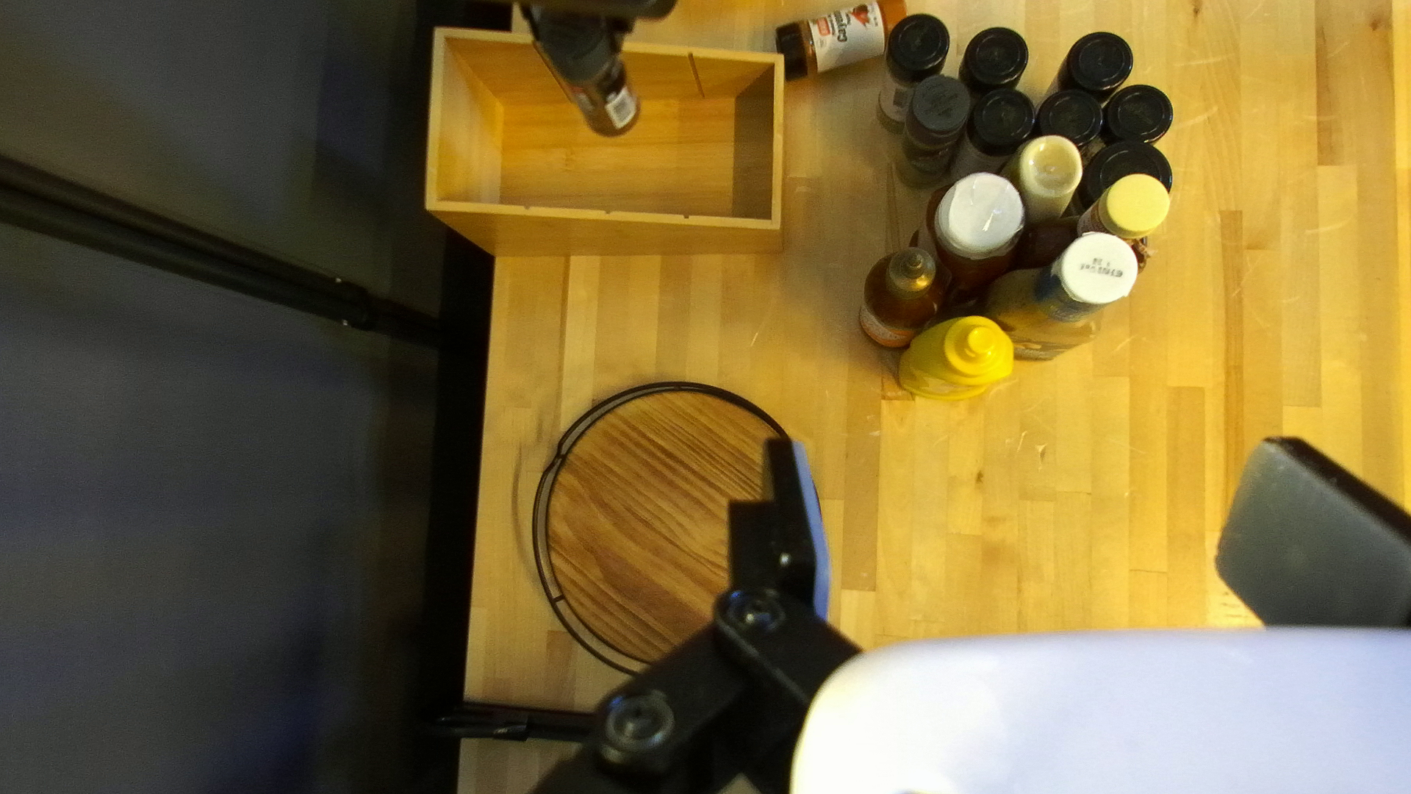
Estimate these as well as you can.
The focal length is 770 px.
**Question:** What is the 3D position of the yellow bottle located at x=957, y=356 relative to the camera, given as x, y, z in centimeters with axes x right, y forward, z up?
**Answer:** (17.2, 51.7, 3.7)

